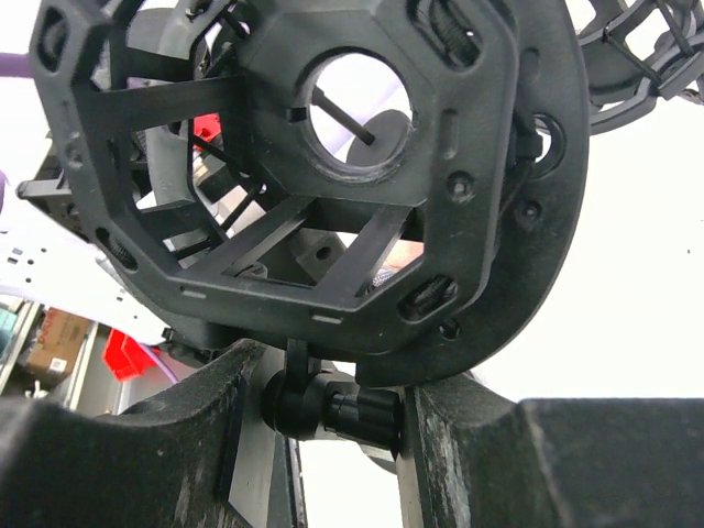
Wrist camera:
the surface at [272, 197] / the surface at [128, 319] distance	43.5 centimetres.
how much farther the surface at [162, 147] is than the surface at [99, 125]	2.5 centimetres.
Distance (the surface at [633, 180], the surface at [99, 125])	36.8 centimetres.
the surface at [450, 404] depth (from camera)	7.3 centimetres.
